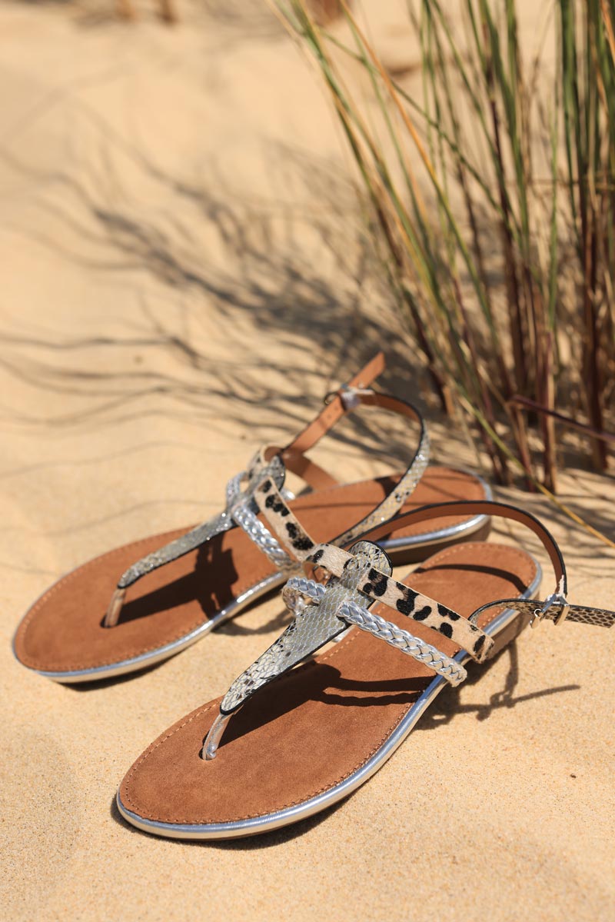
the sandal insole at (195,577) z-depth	550 millimeters.
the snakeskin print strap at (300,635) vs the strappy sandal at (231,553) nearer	The snakeskin print strap.
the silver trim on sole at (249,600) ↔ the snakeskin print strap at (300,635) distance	80 millimeters.
